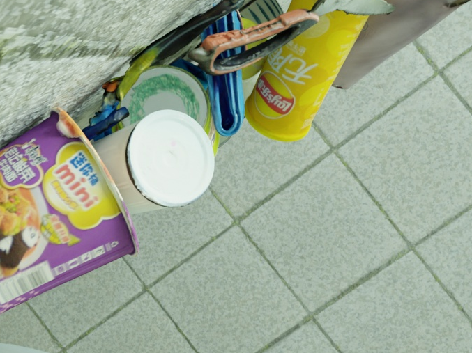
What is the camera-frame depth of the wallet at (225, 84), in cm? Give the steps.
Edge pixels: (221, 18), (229, 137)
Actual size across the view ≈ 10.3 cm
Apparent size = √((229 - 221)² + (137 - 18)²) = 119 px
Focal length ≈ 640 px
Distance = focal length · actual size / apparent size = 640 · 10.3 / 119 = 55.4 cm
